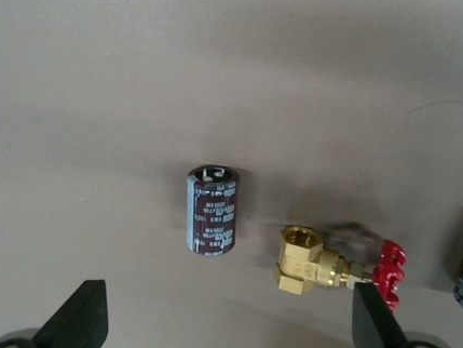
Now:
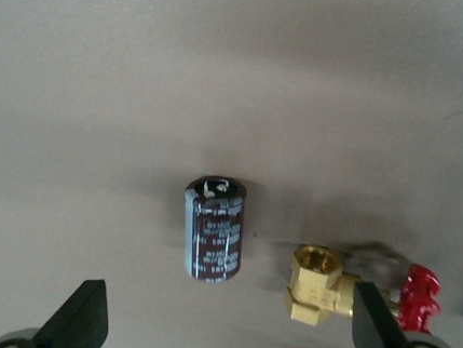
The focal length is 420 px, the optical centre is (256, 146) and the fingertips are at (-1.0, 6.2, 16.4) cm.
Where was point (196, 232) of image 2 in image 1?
[196, 211]
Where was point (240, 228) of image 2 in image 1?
[234, 208]
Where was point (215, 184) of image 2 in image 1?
[212, 171]
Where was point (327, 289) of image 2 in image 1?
[309, 261]
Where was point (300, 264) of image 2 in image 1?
[287, 241]
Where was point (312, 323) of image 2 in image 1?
[297, 293]
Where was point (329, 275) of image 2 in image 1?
[311, 249]
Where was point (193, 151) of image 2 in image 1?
[194, 143]
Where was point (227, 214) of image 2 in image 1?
[222, 195]
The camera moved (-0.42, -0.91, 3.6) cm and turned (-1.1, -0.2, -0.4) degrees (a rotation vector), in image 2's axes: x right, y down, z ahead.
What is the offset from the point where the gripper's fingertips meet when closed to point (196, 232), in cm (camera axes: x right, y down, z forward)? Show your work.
Same point in image 1: (196, 211)
Lens distortion: small
Without the rotation = (196, 211) rotated by (1.1, 0.2, 0.4) degrees = (197, 202)
Parallax in y = 202 − 232 = -30 px
Pixels from centre = 202 − 146 = 56 px
Depth = (focal length × move down − pixels from centre × move ahead) ÷ parallax = (420 × (-0.91) − 56 × 3.6) ÷ (-30) = (-382.2 − 201.6) ÷ (-30) = -583.8 ÷ (-30) = 19.5 cm
Right of the camera = (x − centre x) × depth ÷ focal length = (196 − 256) × 19.5 ÷ 420 = -2.8 cm
Down from the camera = (y − centre y) × depth ÷ focal length = (232 − 146) × 19.5 ÷ 420 = 4.0 cm
From the fingertips = (right, down, depth) − fingertips = (-2.8, 4.0, 19.5) − (-1.0, 6.2, 16.4) = (-1.8, -2.2, 3.1) cm
Between the fingers? no
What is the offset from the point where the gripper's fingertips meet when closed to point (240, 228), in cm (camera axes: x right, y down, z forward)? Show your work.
Same point in image 1: (234, 208)
Lens distortion: small
Without the rotation = (234, 208) rotated by (1.1, 0.2, 0.4) degrees = (235, 200)
Parallax in y = 200 − 228 = -28 px
Pixels from centre = 200 − 146 = 54 px
Depth = (focal length × move down − pixels from centre × move ahead) ÷ parallax = (420 × (-0.91) − 54 × 3.6) ÷ (-28) = (-382.2 − 194.4) ÷ (-28) = -576.6 ÷ (-28) = 20.6 cm
Right of the camera = (x − centre x) × depth ÷ focal length = (240 − 256) × 20.6 ÷ 420 = -0.8 cm
Down from the camera = (y − centre y) × depth ÷ focal length = (228 − 146) × 20.6 ÷ 420 = 4.0 cm
From the fingertips = (right, down, depth) − fingertips = (-0.8, 4.0, 20.6) − (-1.0, 6.2, 16.4) = (0.2, -2.2, 4.2) cm
Between the fingers? no
